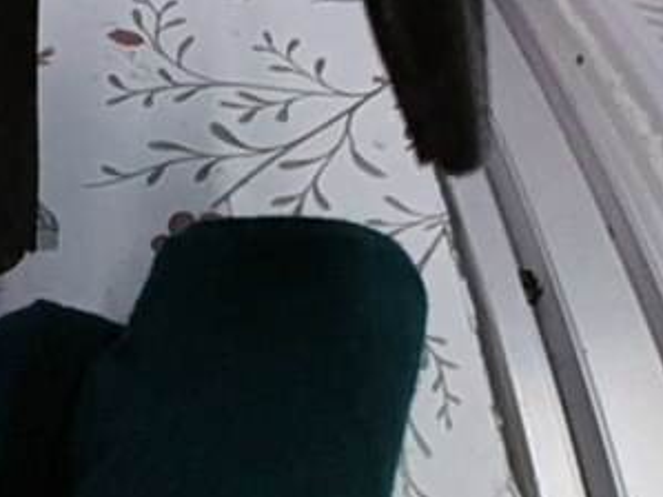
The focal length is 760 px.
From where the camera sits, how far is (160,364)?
9.4cm

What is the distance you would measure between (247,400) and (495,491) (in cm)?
6.4

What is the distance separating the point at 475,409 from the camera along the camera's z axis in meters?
0.14

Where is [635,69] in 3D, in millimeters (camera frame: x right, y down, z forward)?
(100, -58, 231)

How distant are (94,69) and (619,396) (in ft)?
0.49

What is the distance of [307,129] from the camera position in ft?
0.61

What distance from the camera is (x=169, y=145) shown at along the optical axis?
174 millimetres

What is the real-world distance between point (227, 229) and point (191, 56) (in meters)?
0.10

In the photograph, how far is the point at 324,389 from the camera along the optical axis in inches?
3.50

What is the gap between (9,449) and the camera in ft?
0.30

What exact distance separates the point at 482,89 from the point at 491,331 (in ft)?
0.28

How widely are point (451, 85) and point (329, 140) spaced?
11.5cm

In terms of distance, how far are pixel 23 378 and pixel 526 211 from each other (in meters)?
0.12

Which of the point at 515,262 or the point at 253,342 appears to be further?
the point at 515,262

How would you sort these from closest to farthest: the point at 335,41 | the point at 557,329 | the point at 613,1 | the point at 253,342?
the point at 253,342
the point at 557,329
the point at 335,41
the point at 613,1

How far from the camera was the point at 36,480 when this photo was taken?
0.09 metres

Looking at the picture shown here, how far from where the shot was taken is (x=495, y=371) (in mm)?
147

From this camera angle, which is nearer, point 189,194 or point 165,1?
point 189,194

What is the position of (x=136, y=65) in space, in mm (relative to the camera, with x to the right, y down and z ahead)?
(-51, -49, 193)

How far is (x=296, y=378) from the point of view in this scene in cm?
8.9

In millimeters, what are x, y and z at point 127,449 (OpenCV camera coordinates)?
(-24, 24, 84)

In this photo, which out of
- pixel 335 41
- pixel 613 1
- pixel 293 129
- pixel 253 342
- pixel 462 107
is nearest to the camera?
pixel 462 107
